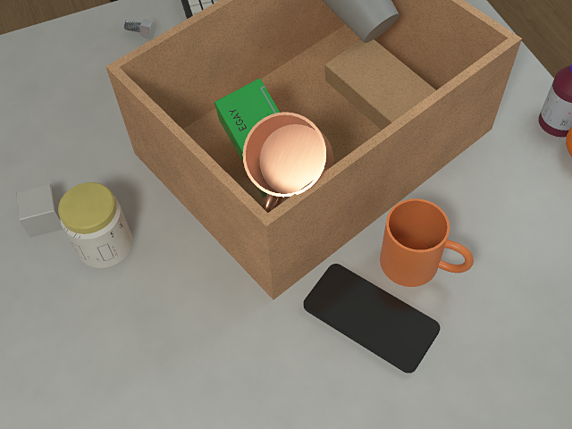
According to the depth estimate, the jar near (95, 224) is 82.0 centimeters from the camera.
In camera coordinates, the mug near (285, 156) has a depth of 82.2 centimeters.
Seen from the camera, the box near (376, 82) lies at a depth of 93.2 centimeters.
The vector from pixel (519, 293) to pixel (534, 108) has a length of 30.1 centimeters.
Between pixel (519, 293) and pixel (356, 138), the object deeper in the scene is pixel (356, 138).
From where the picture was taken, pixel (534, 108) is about 102.1 centimeters away.
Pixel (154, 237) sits 92.1 centimeters from the camera.
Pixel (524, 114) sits 101.5 centimeters from the camera.
